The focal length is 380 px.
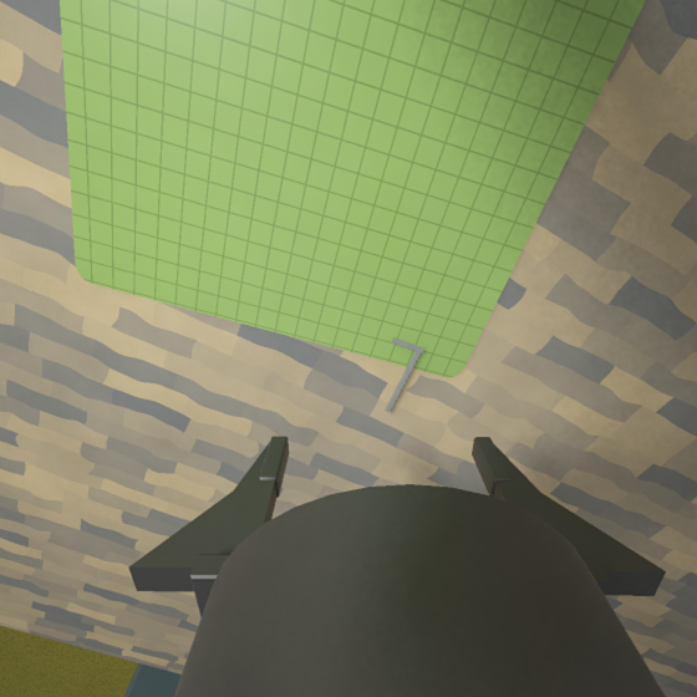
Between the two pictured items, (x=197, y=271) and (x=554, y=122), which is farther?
(x=197, y=271)

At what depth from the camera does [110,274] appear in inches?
9.40

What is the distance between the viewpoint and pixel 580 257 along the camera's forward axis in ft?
0.735

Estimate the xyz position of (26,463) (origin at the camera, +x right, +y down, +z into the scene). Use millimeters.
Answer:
(-269, 96, 320)

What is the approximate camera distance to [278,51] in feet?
0.602

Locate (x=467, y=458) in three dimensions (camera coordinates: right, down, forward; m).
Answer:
(0.093, 0.086, 0.299)

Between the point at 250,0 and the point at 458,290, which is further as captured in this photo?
the point at 458,290

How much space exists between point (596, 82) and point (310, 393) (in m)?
0.237

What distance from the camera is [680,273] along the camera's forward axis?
0.743 ft

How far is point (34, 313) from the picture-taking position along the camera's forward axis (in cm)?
25.4

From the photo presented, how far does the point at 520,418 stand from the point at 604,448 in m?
0.073

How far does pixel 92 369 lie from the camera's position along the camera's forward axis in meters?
0.273

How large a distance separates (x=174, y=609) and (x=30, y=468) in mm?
218

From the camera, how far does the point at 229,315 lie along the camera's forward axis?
24.9cm

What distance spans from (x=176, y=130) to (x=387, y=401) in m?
0.208

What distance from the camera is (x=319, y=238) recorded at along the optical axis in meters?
0.224

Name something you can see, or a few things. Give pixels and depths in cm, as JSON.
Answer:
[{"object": "hex key", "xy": [407, 371], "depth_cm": 25.9}]
